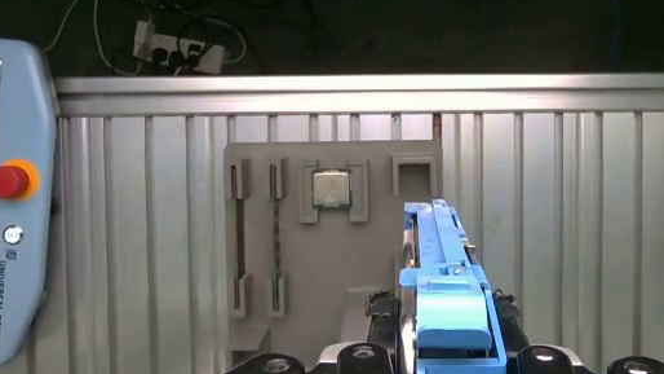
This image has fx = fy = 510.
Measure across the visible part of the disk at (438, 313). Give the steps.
Actual size ≈ 2.6 cm
Opposite edges: (399, 313), (499, 313)
Size in the image = 499 − 399 = 100 px
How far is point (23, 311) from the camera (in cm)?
45.6
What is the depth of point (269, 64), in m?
1.318
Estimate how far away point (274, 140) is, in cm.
49.3
